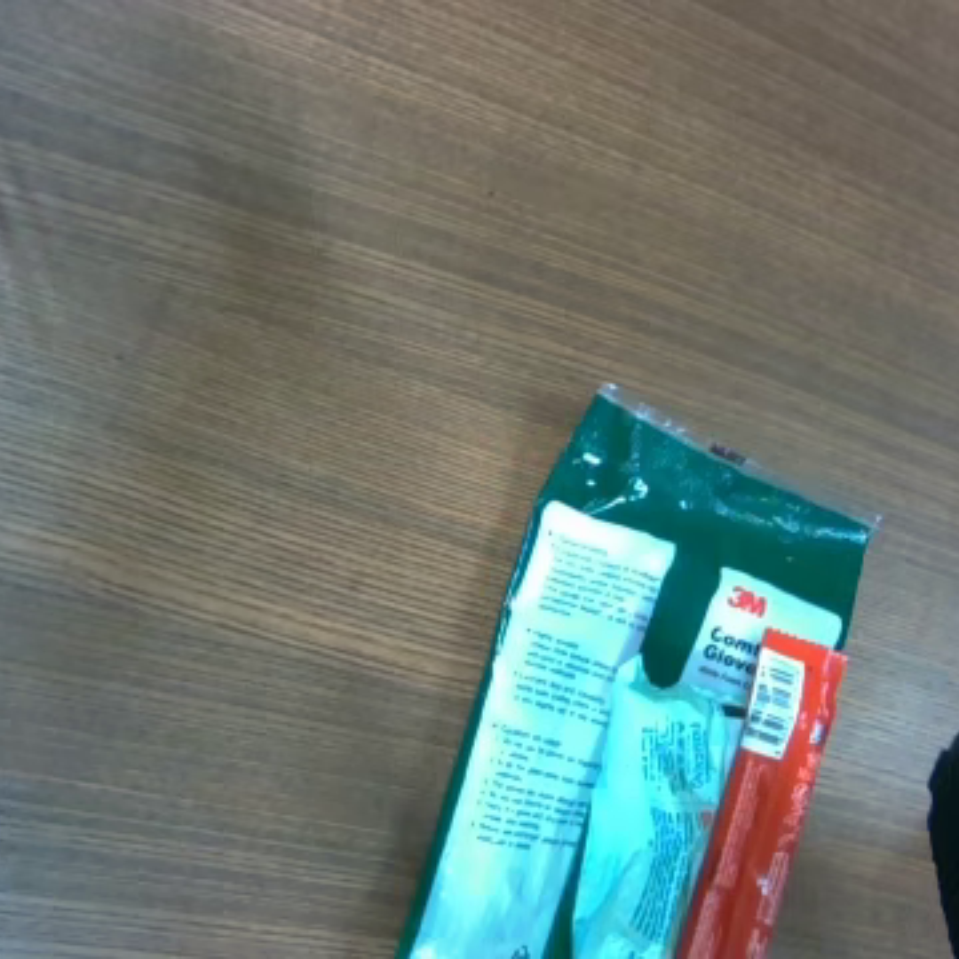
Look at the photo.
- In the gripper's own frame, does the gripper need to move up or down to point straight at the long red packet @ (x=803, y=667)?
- Down
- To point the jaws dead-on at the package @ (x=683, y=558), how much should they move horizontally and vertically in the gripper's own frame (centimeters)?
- 7.3 centimeters to the right; 9.1 centimeters down
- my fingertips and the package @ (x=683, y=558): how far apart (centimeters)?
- Around 23.2 centimeters
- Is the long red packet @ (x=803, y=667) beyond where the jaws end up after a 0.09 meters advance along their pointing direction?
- Yes
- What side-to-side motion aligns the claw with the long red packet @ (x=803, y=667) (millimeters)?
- 120 millimeters to the right
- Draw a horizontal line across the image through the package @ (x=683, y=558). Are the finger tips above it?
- No
